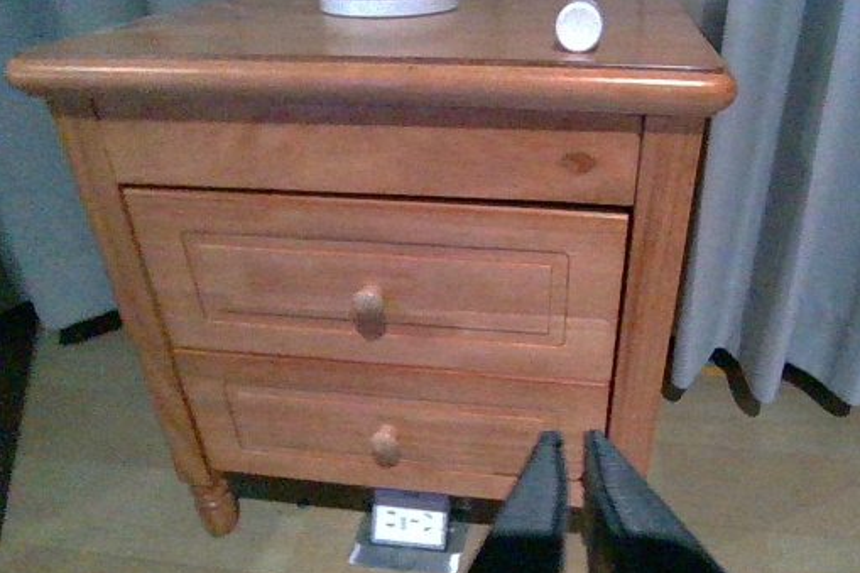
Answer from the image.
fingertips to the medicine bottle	0.400 m
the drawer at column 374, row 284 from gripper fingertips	0.449 m
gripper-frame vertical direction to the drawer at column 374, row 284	down
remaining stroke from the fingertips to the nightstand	0.359 m
